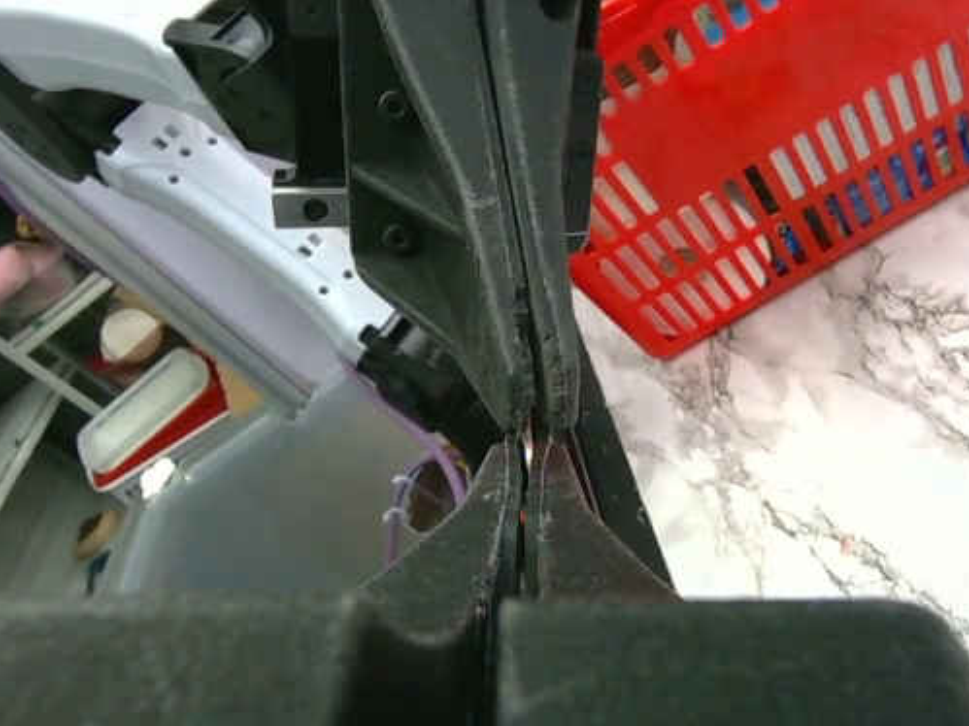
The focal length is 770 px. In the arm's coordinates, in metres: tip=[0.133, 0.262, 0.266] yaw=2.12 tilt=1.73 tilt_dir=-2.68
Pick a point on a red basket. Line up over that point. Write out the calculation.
Red basket: pixel (851, 55)
Going straight down, the gripper lands at: (533, 460)
Error right in the image ≈ 0.125 m
Error up in the image ≈ 0.316 m
Image right, in the arm's axes = (cos(yaw), sin(yaw)) = (cos(2.12), sin(2.12)) = (-0.522, 0.853)
Image up, in the arm's axes = (-sin(yaw), cos(yaw)) = (-0.853, -0.522)
Move = error right · image right + error up · image up = 0.125 · (-0.522, 0.853) + 0.316 · (-0.853, -0.522) = (-0.335, -0.058) m
New position = tip + move = (0.133, 0.262) + (-0.335, -0.058) = (-0.202, 0.204) m
Length of the move = √((-0.335)² + (-0.058)²) = 0.340 m
Lined up already (within 0.02 m)? 0.340 ≥ 0.02, so no
